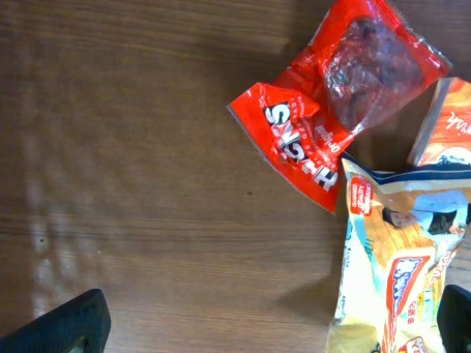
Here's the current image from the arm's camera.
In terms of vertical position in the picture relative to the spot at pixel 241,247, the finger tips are further down.
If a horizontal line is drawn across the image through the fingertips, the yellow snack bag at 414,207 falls above it.
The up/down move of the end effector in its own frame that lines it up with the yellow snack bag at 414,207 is 0.05 m down.
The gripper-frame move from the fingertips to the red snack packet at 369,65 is 0.07 m right, 0.04 m up and 0.19 m forward.
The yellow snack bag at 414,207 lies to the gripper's right.
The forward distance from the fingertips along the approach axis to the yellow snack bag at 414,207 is 0.15 m.
